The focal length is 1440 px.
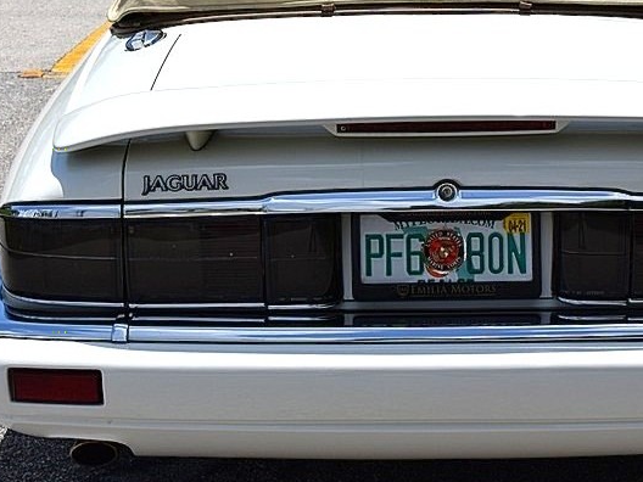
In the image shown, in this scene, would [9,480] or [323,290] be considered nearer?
[323,290]

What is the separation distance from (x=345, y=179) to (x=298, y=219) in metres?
0.13

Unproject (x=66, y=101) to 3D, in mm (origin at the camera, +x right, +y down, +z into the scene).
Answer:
(-624, -343, 3586)

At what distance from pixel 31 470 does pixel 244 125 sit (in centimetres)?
139

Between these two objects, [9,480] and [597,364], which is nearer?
[597,364]

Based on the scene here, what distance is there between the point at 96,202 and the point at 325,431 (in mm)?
654

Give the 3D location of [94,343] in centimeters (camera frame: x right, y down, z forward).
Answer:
(-45, 21, 295)

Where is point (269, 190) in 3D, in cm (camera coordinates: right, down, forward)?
(-10, -10, 291)

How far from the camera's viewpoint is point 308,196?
9.51ft

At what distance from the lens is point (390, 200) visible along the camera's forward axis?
288cm

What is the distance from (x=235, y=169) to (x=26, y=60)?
628 centimetres

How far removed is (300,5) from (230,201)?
3.28ft

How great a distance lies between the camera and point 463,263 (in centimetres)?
295

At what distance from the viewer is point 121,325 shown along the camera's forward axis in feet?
9.74

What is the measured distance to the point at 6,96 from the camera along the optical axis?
792 centimetres

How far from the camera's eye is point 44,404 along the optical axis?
299cm

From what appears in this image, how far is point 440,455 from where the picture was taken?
9.91ft

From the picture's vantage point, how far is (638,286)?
2.93m

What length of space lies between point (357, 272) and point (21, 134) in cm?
443

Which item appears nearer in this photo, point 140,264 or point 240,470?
point 140,264

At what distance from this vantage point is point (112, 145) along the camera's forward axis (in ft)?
9.82
